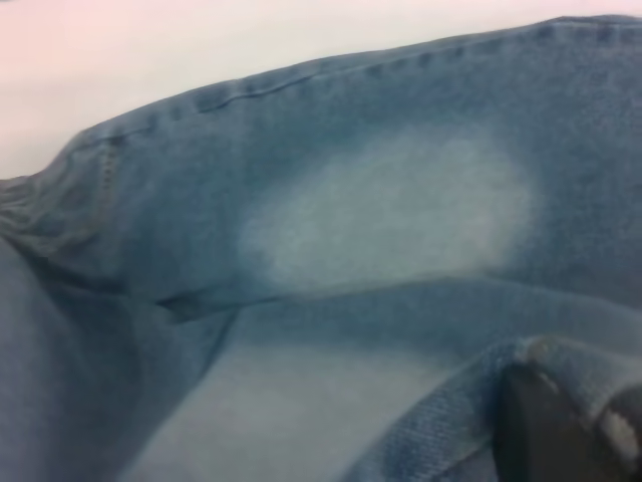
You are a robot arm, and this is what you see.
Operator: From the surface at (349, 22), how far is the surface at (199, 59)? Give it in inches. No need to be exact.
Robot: 4 in
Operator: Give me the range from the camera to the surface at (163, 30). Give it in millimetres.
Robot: 445 mm
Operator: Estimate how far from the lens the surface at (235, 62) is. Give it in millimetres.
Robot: 407 mm
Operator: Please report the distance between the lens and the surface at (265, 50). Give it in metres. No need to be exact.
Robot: 0.40 m
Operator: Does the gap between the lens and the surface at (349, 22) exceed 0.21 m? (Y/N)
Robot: Y
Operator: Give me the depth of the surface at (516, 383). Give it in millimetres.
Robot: 116 mm
